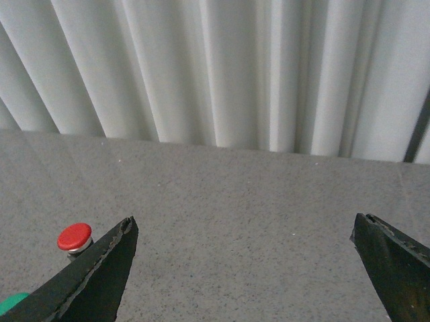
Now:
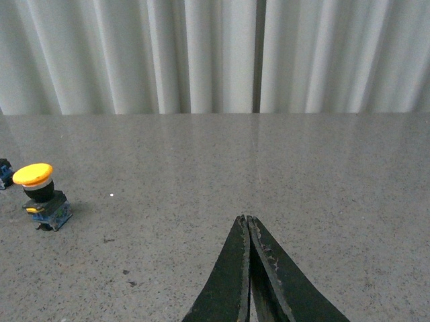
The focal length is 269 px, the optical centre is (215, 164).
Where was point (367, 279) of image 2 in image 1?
out of view
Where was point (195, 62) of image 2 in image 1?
[327, 94]
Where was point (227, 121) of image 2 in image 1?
[367, 180]
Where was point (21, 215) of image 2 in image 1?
out of view
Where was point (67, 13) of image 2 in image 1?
[171, 34]
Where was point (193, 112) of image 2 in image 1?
[313, 152]
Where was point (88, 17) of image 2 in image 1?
[193, 36]
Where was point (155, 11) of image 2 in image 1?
[281, 29]
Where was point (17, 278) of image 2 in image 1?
out of view
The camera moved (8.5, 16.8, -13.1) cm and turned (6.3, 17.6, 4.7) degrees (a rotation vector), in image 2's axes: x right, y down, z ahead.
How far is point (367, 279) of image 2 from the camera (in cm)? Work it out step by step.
Match in image 1: out of view, so can't triangulate
Depth ≈ 26.3 cm
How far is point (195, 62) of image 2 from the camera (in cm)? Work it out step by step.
Match in image 1: (327, 94)
Lens distortion: small
Without the rotation = (327, 94) rotated by (-6.3, -17.6, -4.7) degrees = (233, 124)
Parallax in y = 124 − 62 = 62 px
Pixels from centre = 124 − 164 = -40 px
Depth = (focal length × move down − pixels from centre × move ahead) / parallax = (269 × 16.8 − (-40) × (-13.1)) / 62 = (4519.2 − 524) / 62 = 3995.2 / 62 = 64.4 cm
